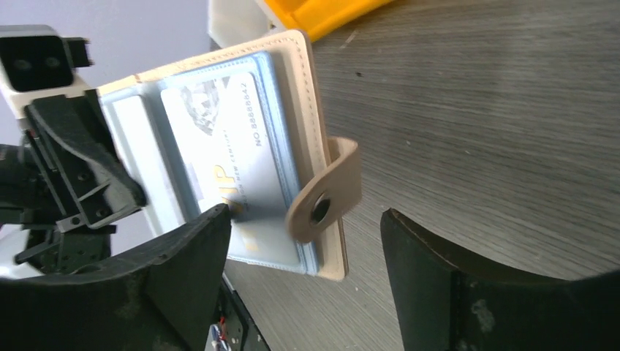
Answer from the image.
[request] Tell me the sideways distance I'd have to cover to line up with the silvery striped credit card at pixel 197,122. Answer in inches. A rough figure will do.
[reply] Roughly 2 inches to the left for the silvery striped credit card at pixel 197,122.
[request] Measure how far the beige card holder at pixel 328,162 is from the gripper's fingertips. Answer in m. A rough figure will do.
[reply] I estimate 0.04 meters.
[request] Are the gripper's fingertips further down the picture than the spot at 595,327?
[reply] No.
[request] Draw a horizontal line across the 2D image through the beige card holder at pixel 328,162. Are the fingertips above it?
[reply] No.
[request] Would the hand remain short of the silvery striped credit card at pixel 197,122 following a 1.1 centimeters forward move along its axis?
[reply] yes
